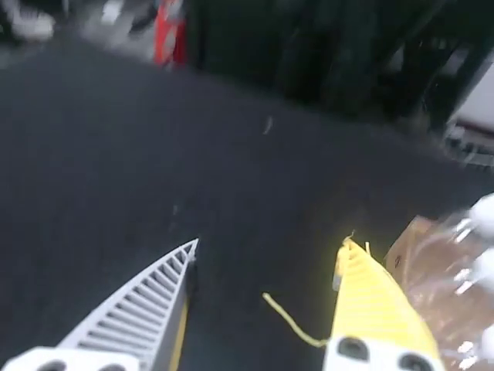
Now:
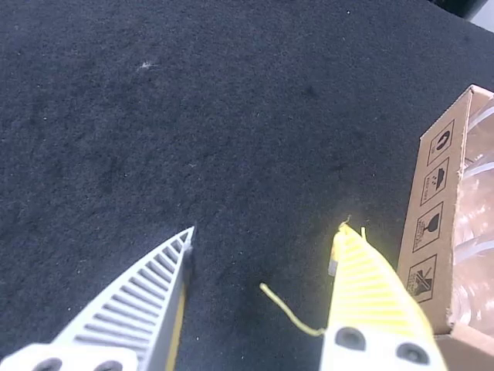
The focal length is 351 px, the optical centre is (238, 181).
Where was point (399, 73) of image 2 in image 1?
[373, 187]
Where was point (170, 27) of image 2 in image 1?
[195, 165]
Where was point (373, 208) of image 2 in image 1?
hidden
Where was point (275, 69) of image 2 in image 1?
[275, 192]
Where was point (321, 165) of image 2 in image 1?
[313, 272]
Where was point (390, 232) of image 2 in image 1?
hidden
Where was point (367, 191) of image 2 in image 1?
hidden
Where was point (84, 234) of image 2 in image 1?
hidden
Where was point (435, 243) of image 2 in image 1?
hidden
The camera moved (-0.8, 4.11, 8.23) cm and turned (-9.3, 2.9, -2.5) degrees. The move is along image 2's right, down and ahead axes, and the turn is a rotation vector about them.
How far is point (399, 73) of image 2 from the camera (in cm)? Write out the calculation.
In image 1: (373, 187)
Lens distortion: small
Without the rotation = (373, 187) rotated by (9.3, -2.9, 2.5) degrees = (355, 136)
Disparity in y = 136 − 73 = 63 px
Pixels from centre = 136 − 181 = -45 px
Depth = (focal length × move down − pixels from centre × move ahead) / disparity = (351 × 4.11 − (-45) × 8.23) / 63 = (1442.61 − (-370.35)) / 63 = 1812.96 / 63 = 28.8 cm
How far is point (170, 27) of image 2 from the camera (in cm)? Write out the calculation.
In image 1: (195, 165)
Lens distortion: small
Without the rotation = (195, 165) rotated by (9.3, -2.9, 2.5) degrees = (178, 104)
Disparity in y = 104 − 27 = 77 px
Pixels from centre = 104 − 181 = -77 px
Depth = (focal length × move down − pixels from centre × move ahead) / disparity = (351 × 4.11 − (-77) × 8.23) / 77 = (1442.61 − (-633.71)) / 77 = 2076.32 / 77 = 27.0 cm
